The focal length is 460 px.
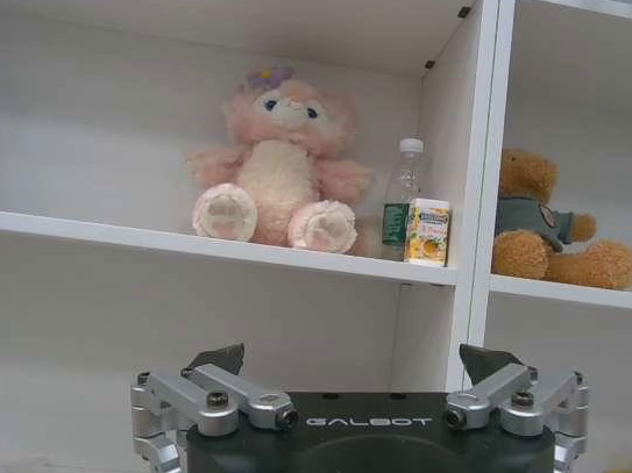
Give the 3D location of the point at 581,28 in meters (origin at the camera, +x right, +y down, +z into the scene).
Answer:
(0.334, -0.262, 0.561)

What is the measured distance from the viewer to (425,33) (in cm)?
62.7

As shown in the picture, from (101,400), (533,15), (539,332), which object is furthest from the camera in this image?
(539,332)

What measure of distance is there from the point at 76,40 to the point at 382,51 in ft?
1.55

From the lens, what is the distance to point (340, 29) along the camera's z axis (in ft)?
2.11

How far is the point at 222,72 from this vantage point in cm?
73.1

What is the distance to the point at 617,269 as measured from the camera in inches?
21.18

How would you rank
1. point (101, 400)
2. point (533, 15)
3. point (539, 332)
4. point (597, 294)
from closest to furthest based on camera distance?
point (597, 294)
point (533, 15)
point (101, 400)
point (539, 332)

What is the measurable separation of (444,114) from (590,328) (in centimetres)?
44.8

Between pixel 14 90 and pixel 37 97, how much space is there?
0.04 metres

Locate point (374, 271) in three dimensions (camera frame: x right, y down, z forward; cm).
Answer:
(6.2, 3.7, 48.1)

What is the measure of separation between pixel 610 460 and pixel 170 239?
77.9 centimetres

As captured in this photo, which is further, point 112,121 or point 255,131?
point 112,121

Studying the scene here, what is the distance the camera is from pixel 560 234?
64.4cm

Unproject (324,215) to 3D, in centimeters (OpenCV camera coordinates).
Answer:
(0.9, -2.3, 50.2)

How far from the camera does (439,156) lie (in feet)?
1.99

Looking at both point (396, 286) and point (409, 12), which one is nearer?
point (409, 12)

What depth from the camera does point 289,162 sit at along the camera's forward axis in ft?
1.95

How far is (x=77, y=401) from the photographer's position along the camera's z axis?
67.2 centimetres

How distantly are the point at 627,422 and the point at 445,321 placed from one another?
19.27 inches

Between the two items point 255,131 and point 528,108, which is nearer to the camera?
point 255,131

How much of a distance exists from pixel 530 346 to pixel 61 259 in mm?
749

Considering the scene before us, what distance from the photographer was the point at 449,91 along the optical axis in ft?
1.97
